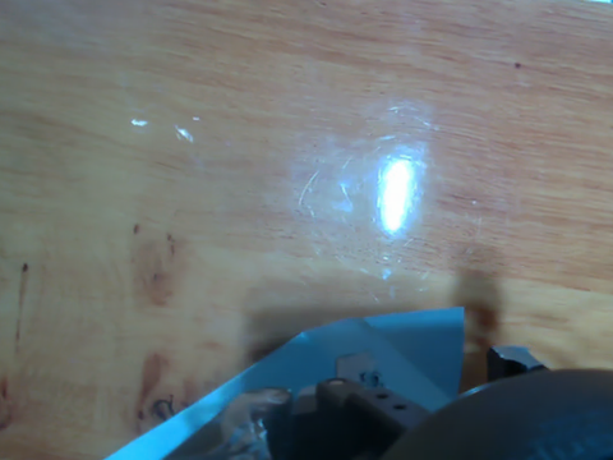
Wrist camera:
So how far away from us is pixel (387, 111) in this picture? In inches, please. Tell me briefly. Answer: The depth of pixel (387, 111) is 12.8 inches.
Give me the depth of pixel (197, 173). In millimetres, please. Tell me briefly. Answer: Pixel (197, 173) sits 330 millimetres from the camera.
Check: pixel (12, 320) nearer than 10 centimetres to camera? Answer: no
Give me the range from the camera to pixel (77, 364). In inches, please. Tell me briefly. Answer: The camera is separated from pixel (77, 364) by 13.0 inches.
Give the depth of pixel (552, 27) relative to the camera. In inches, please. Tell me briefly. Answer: The z-distance from the camera to pixel (552, 27) is 12.7 inches.
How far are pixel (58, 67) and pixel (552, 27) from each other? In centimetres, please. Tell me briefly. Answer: Pixel (58, 67) and pixel (552, 27) are 28.0 centimetres apart.
